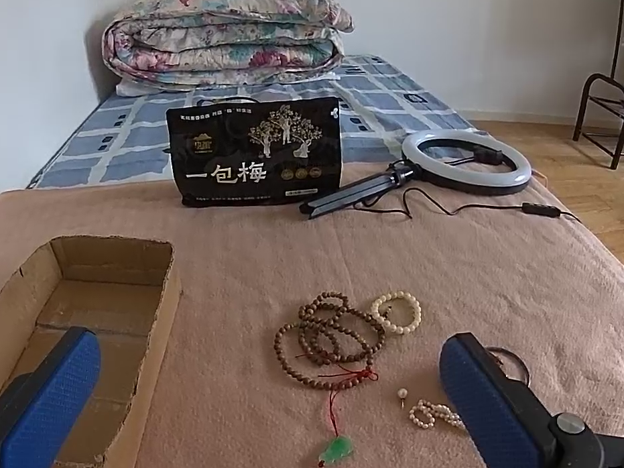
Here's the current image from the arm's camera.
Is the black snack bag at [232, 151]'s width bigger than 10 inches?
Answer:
no
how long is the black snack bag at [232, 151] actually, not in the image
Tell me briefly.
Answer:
9.3 inches end to end.
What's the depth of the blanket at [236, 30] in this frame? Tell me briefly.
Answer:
Approximately 44.2 inches.
